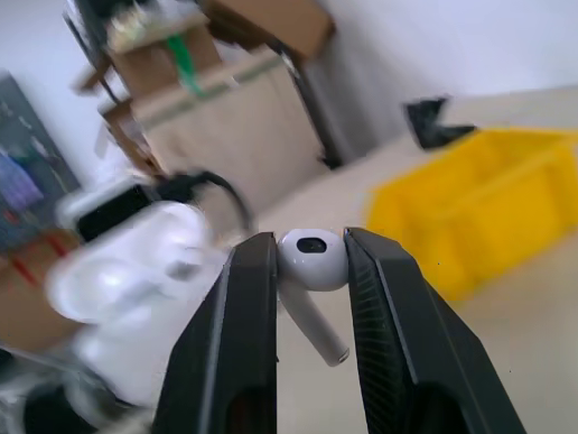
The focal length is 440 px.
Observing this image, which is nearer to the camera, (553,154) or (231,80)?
(553,154)

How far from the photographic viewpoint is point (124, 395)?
10.32 inches

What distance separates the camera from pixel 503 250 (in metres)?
0.350

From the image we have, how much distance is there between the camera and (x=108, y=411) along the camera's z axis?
11.64 inches

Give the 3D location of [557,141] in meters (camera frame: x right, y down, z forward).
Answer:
(0.235, -0.066, 0.383)

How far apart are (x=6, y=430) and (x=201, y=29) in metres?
0.978

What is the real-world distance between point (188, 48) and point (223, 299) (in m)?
1.103

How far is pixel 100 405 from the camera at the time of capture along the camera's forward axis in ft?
0.964

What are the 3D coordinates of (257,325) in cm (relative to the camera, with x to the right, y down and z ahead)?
(-0.5, 1.6, 6.5)

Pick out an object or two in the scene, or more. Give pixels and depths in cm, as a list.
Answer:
- earbuds (311,261): 9.6 cm

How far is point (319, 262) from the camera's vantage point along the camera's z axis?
9.6cm

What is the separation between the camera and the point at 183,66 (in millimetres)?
1058

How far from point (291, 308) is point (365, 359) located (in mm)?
30

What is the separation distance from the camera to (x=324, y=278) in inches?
3.78

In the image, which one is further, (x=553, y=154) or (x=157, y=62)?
(x=157, y=62)

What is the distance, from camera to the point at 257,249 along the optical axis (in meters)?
0.087

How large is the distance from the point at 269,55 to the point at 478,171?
77.6cm
